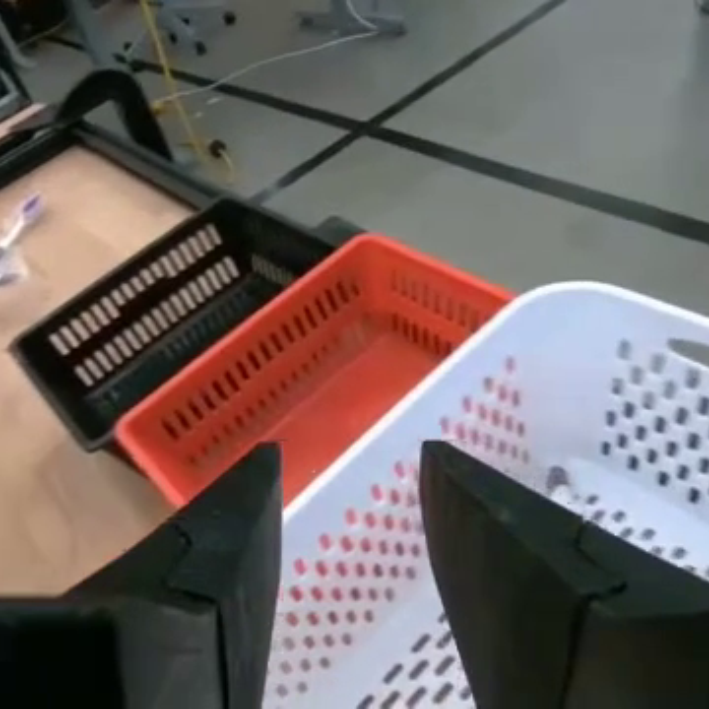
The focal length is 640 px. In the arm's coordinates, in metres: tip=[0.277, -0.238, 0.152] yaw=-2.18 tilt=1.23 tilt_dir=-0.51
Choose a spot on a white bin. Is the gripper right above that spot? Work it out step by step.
White bin: at (639, 453)
Going straight down, the gripper lands: below the image
Error right in the image: about 0.088 m
Error up in the image: about 0.082 m
Image right, in the arm's axes = (cos(yaw), sin(yaw)) = (cos(-2.18), sin(-2.18)) = (-0.572, -0.820)
Image up, in the arm's axes = (-sin(yaw), cos(yaw)) = (0.820, -0.572)
Move = error right * image right + error up * image up = 0.088 * (-0.572, -0.820) + 0.082 * (0.820, -0.572) = (0.017, -0.119) m
Goal = tip + move = (0.277, -0.238) + (0.017, -0.119) = (0.294, -0.357) m
Length of the move = sqrt(0.017^2 + (-0.119)^2) = 0.120 m
Lined up (within 0.02 m)? 0.120 >= 0.02, so no
